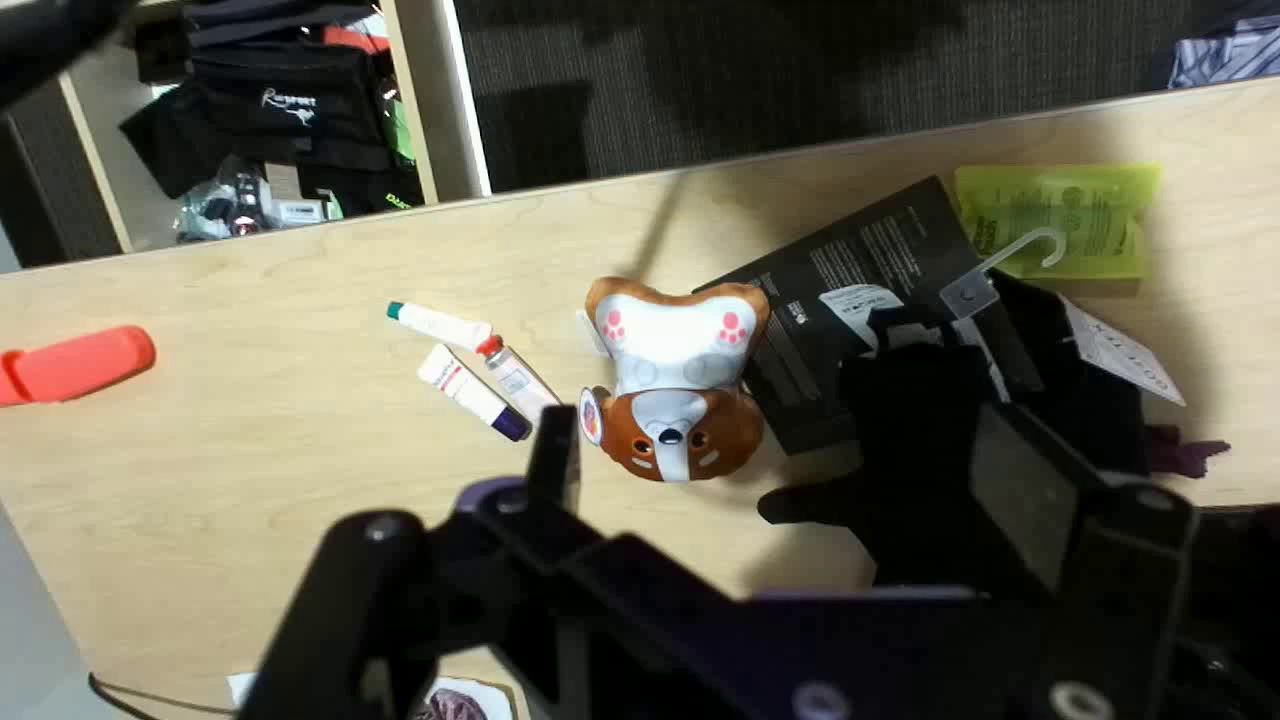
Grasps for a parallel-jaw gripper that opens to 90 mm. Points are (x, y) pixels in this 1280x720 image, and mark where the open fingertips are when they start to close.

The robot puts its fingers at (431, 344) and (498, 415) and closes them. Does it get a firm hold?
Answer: No

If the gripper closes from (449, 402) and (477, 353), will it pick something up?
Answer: Yes

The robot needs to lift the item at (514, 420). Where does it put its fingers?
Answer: [[443, 413], [488, 345]]

